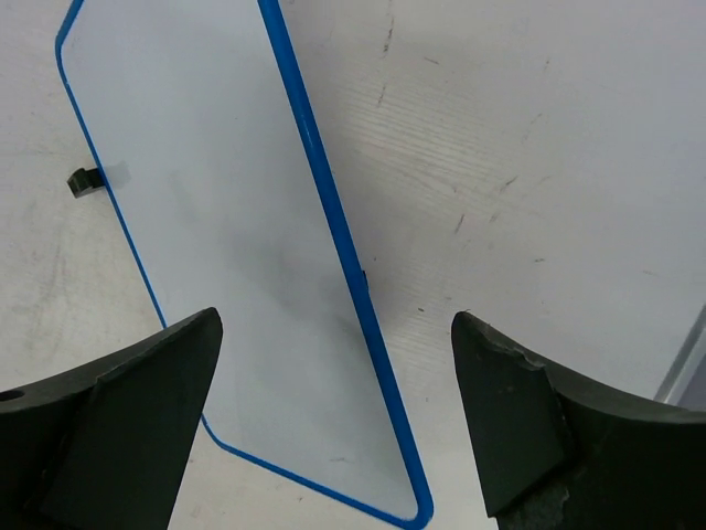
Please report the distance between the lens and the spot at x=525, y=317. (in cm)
32.3

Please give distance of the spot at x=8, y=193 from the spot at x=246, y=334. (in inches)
9.6

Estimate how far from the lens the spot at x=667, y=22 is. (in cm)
27.4

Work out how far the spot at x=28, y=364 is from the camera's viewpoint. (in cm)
36.1

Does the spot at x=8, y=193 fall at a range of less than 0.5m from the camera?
yes

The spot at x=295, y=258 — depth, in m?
0.189

